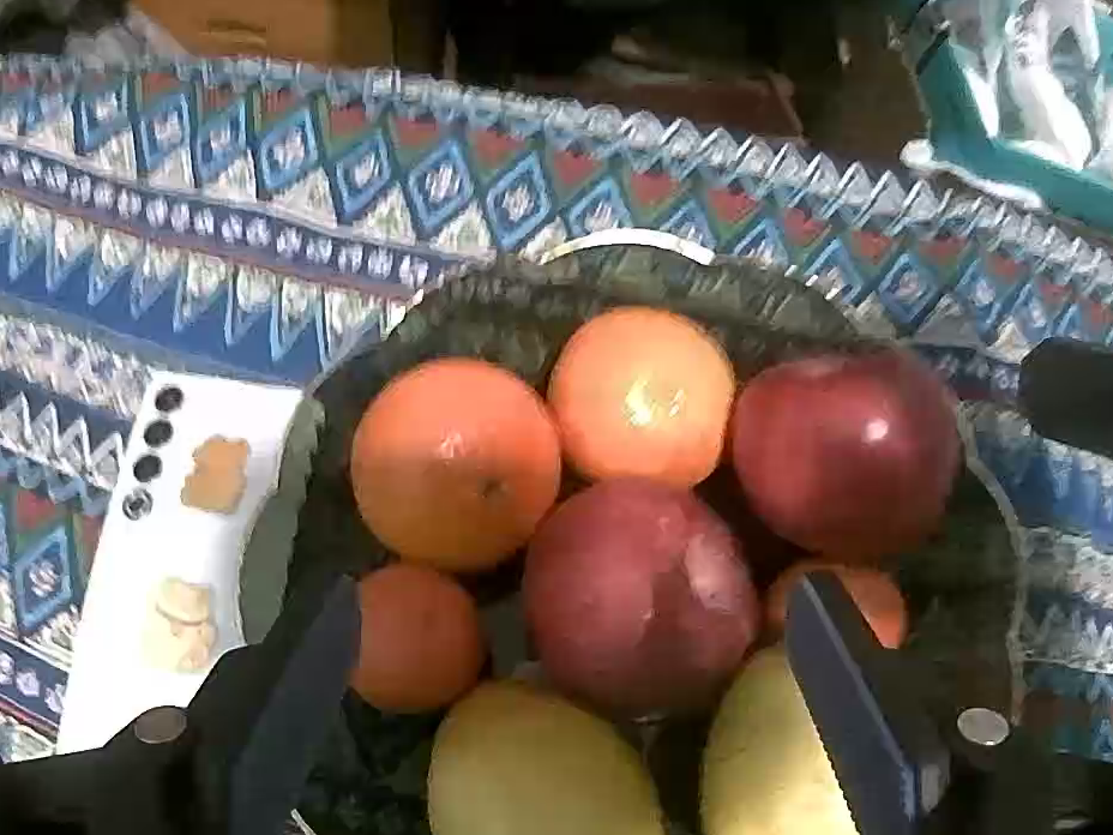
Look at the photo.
Q1. Laying a cloth over one half of the frame, right or left, which half leaves the dark red apple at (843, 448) uncovered?
A1. left

Q2. Which direction, left or right in the image, do you nudge the dark red apple to move it farther from the orange at (456, 448)?
A2. right

